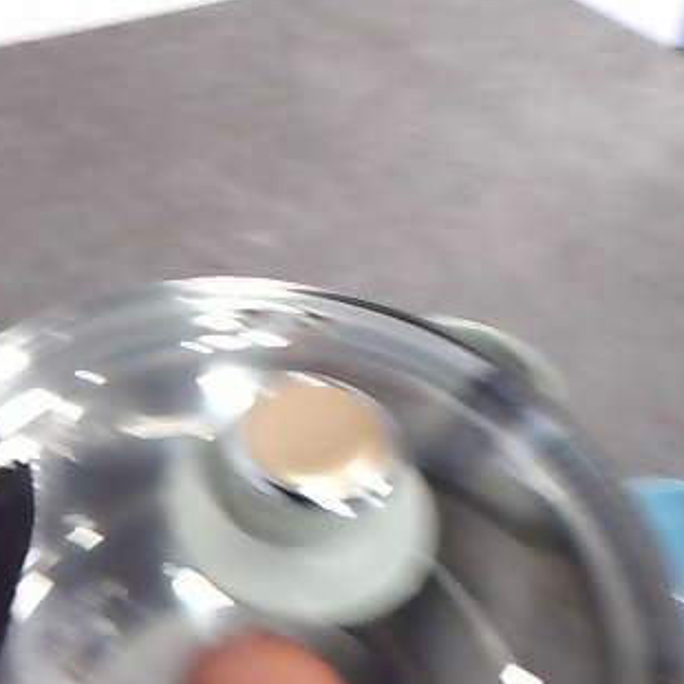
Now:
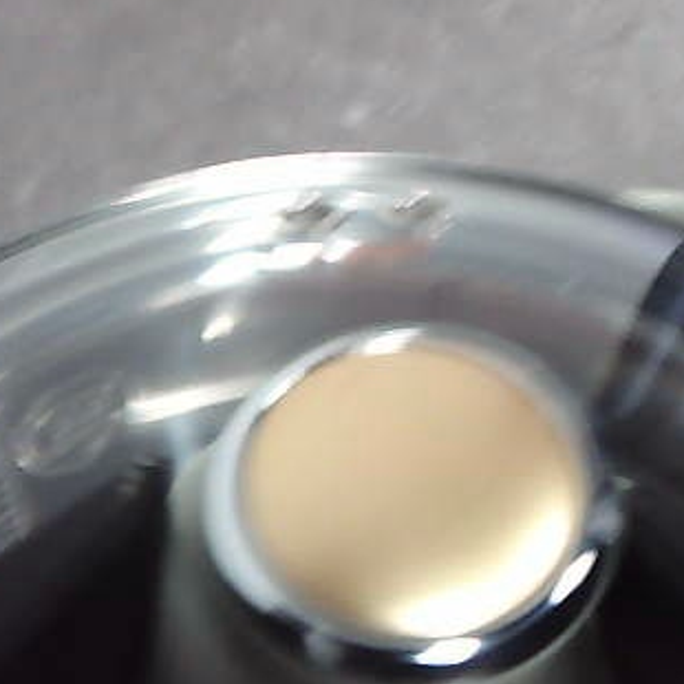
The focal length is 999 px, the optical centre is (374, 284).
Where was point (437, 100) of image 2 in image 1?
[325, 232]
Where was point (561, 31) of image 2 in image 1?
[421, 188]
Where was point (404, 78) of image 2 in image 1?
[301, 213]
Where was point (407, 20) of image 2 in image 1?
[305, 168]
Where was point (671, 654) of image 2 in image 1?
on the gripper
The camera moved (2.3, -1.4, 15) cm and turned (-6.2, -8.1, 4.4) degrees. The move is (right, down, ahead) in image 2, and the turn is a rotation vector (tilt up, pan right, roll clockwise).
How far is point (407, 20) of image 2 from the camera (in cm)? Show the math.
Match in image 1: (305, 168)
Lens distortion: small
Corrected for the turn = (305, 168) rotated by (6.2, 8.1, -4.4) degrees = (433, 57)
Shift in y = 57 − 20 = 37 px
Pixels from centre = 57 − 284 = -227 px
Depth = (focal length × move down − pixels from centre × move ahead) ÷ shift = (999 × (-1.4) − (-227) × 15) ÷ 37 = (-1398.6 − (-3405)) ÷ 37 = 2006.4 ÷ 37 = 54.2 cm
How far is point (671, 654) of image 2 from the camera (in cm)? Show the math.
Match in image 1: it moves with the camera, so can't triangulate
Depth by eye ≈ 10.0 cm
